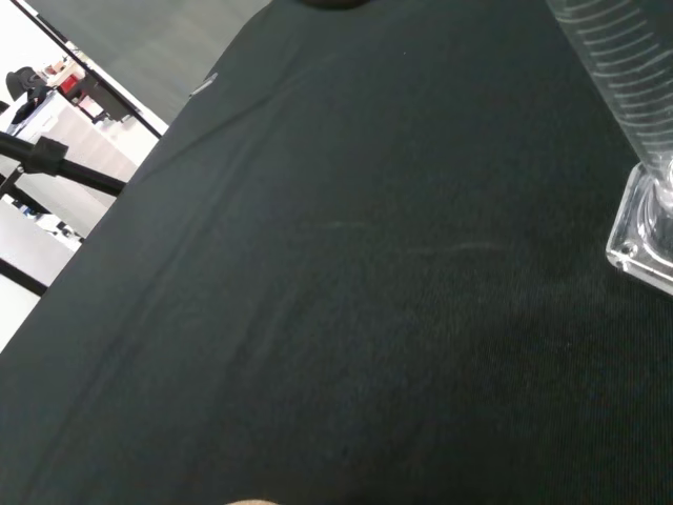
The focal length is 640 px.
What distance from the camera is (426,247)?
0.244m

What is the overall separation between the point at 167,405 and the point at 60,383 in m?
0.154

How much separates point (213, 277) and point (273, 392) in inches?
5.18

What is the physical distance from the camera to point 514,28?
31.9 centimetres

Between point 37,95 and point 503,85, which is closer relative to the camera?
point 503,85

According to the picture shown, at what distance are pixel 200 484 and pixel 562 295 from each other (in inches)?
5.83

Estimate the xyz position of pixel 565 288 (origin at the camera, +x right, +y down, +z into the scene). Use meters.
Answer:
(0.065, 0.010, 0.185)

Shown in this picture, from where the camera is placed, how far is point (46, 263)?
2.628 meters

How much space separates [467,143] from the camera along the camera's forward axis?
0.275m

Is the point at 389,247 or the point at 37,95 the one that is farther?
the point at 37,95

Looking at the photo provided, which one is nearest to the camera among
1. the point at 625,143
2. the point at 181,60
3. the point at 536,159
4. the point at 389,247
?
the point at 625,143

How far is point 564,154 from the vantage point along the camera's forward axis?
0.226 metres

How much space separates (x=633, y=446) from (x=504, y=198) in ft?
0.359

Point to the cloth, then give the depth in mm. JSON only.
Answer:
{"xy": [317, 317], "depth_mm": 263}

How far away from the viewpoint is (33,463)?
35.9 cm

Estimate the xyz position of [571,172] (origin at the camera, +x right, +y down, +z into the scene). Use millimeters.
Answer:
(78, -27, 217)

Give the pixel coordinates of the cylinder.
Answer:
(641,158)

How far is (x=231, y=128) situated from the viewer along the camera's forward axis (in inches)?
22.08

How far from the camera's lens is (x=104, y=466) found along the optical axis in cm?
30.0
